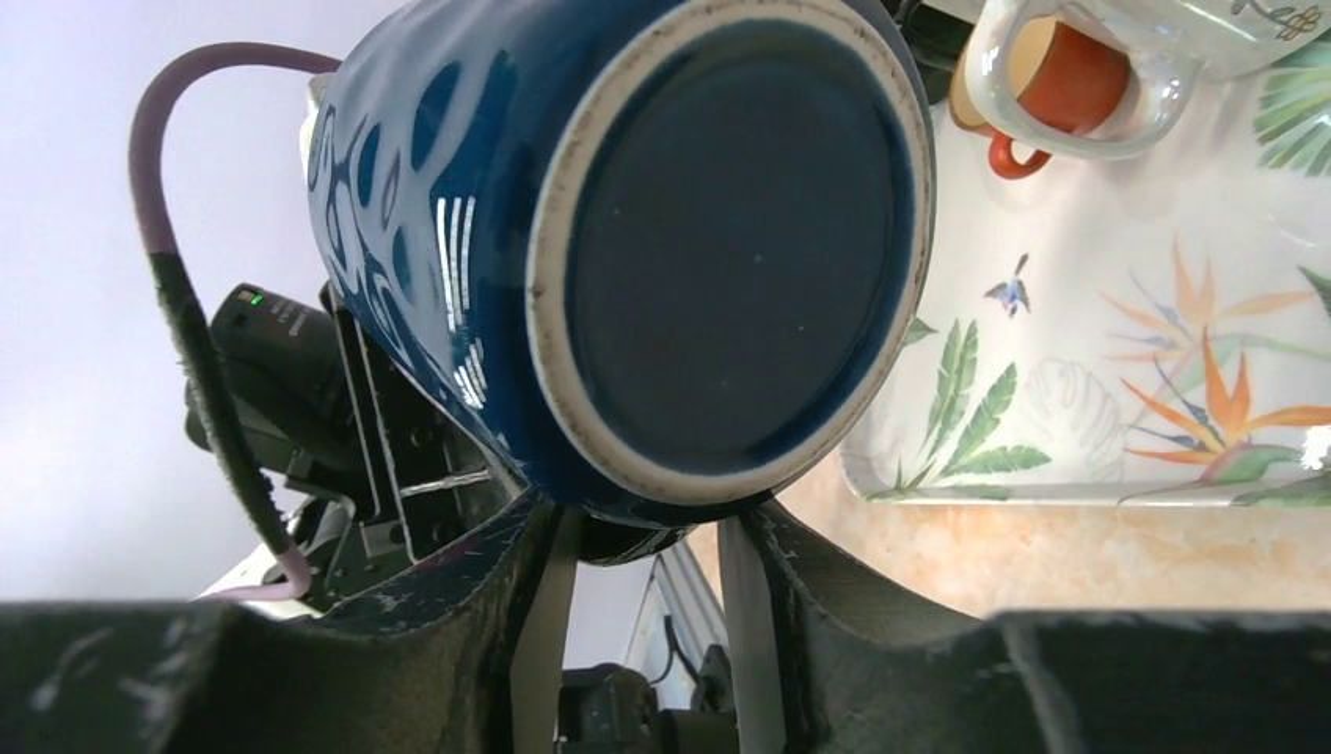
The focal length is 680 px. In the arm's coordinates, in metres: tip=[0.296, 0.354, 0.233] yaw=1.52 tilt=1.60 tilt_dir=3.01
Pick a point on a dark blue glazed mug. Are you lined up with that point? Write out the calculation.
Dark blue glazed mug: pixel (622, 179)
Where the gripper would land if it went straight down: (1311, 631)
Gap right in the picture ≈ 0.074 m, ignoring height (the point only appears left of the landing spot because of the viewpoint)
Gap up in the picture ≈ -0.017 m, ignoring height (the point only appears above the landing spot because of the viewpoint)
Picture right, in the arm's axes = (cos(yaw), sin(yaw)) = (cos(1.52), sin(1.52)) = (0.051, 0.999)
Picture up, in the arm's axes = (-sin(yaw), cos(yaw)) = (-0.999, 0.051)
Move = gap right × picture right + gap up × picture up = 0.074 × (0.051, 0.999) + (-0.017) × (-0.999, 0.051) = (0.021, 0.073) m
New position = tip + move = (0.296, 0.354) + (0.021, 0.073) = (0.317, 0.427) m
Distance to move = √(0.021² + 0.073²) = 0.076 m
Lined up (within 0.02 m)? 0.076 ≥ 0.02, so no
